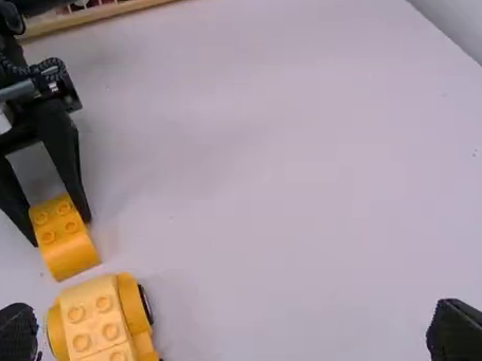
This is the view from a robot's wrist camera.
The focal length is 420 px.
**Question:** Estimate how far the tray at (49, 22) lies from the orange-yellow hollow plastic block at (66, 245) in the physical scene. In centimeters, please.
**Answer:** 25.5

**Question:** Give your best guess for how wide the orange-yellow hollow plastic block at (66, 245) is. In centimeters, please.
**Answer:** 3.2

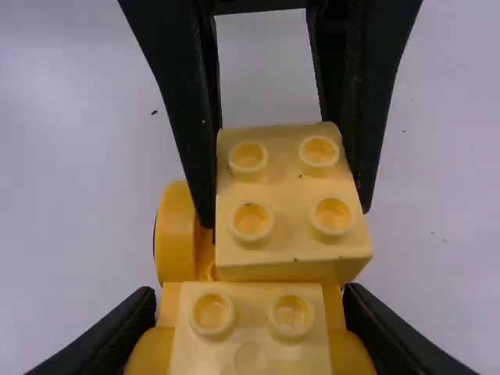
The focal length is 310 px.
**Question:** Give your best guess for how wide the yellow block at (291, 224) is. In centimeters, please.
**Answer:** 3.1

